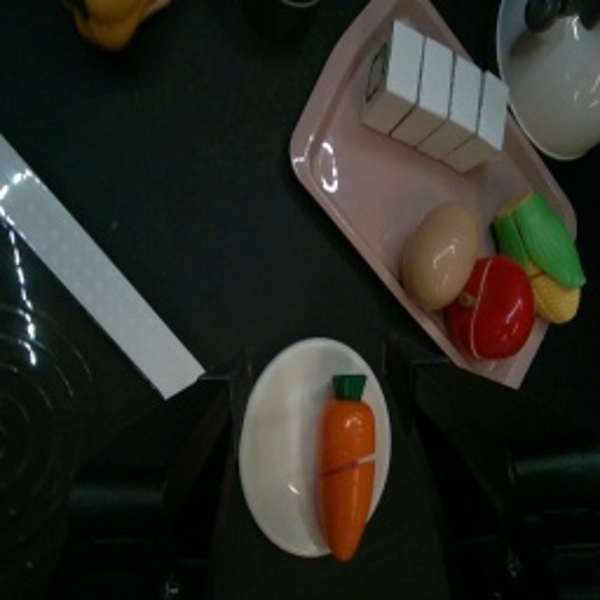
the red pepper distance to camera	23 cm
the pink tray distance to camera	25 cm
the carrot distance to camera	20 cm
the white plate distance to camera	21 cm
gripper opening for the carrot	3 cm
